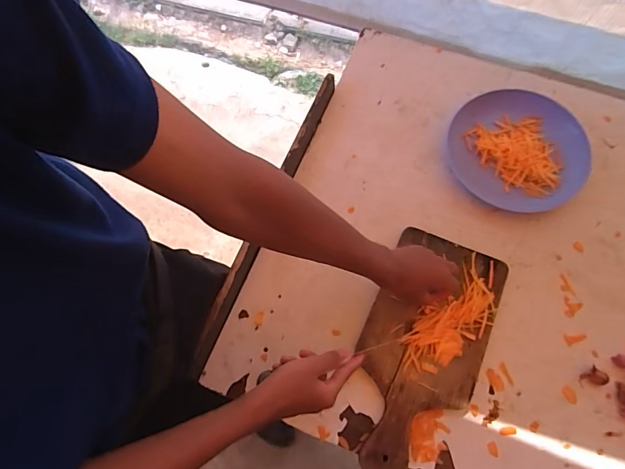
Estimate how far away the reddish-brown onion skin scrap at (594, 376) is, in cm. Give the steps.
Edges: (581, 372), (608, 382)
Physical span ≈ 4.0 cm
Span in the image = √((608 - 581)² + (382 - 372)²) = 29 px
Focal length ≈ 410 px
Depth = focal length × physical span / span in the image = 410 × 4.0 / 29 = 56.6 cm
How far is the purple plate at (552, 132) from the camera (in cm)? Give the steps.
Edges: (446, 151), (591, 151)
Physical span ≈ 24.1 cm
Span in the image = 591 - 446 = 145 px
Depth = focal length × physical span / span in the image = 410 × 24.1 / 145 = 68.1 cm
